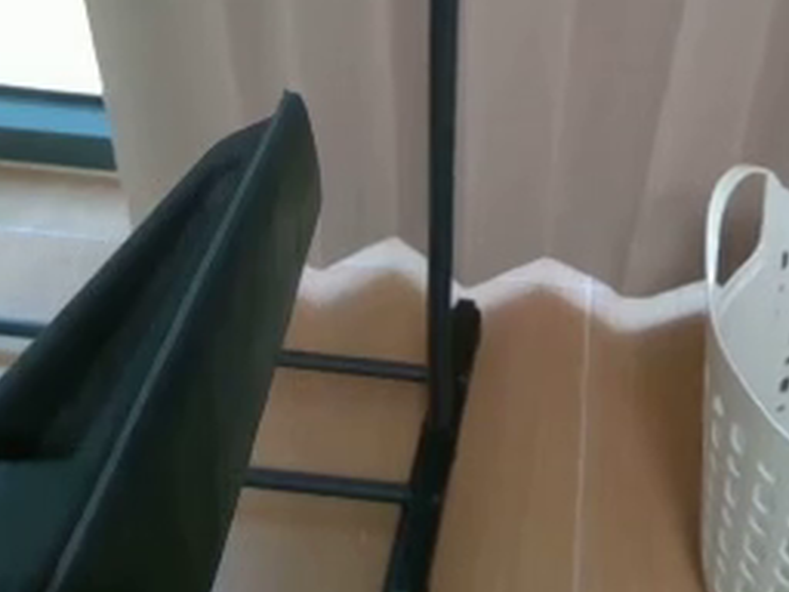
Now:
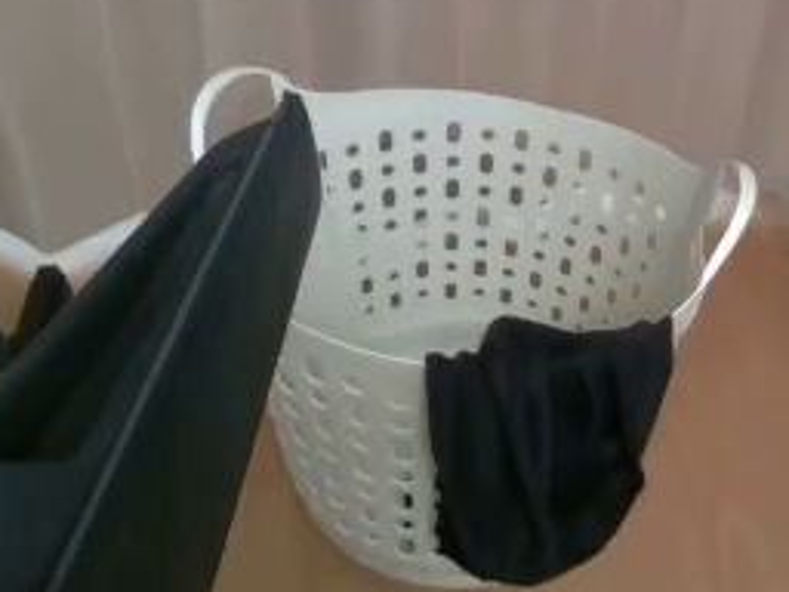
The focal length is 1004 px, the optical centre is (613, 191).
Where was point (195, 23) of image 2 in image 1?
[660, 98]
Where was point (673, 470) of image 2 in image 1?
out of view
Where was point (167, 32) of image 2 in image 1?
[630, 103]
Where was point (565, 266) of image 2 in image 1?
out of view
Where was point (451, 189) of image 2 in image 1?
out of view
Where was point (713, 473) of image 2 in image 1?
out of view
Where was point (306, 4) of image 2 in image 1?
[761, 93]
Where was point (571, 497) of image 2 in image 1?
out of view
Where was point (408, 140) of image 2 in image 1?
out of view
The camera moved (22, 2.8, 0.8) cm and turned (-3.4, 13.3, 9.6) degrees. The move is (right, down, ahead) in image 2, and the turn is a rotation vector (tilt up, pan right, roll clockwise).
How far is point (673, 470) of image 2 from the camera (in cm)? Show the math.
In image 1: out of view, so can't triangulate
Depth ≈ 105.1 cm
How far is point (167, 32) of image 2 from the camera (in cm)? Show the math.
In image 1: (630, 103)
Lens distortion: small
Without the rotation = (630, 103) rotated by (3.4, -13.3, -9.6) degrees = (373, 58)
Parallax in x = 373 - 167 = 206 px
Pixels from centre = 373 - 613 = -240 px
Depth = (focal length · move right - pixels from centre · move ahead) / parallax = (1004 · 22 - (-240) · 0.8) / 206 = (22088 - (-192)) / 206 = 22280 / 206 = 108.2 cm
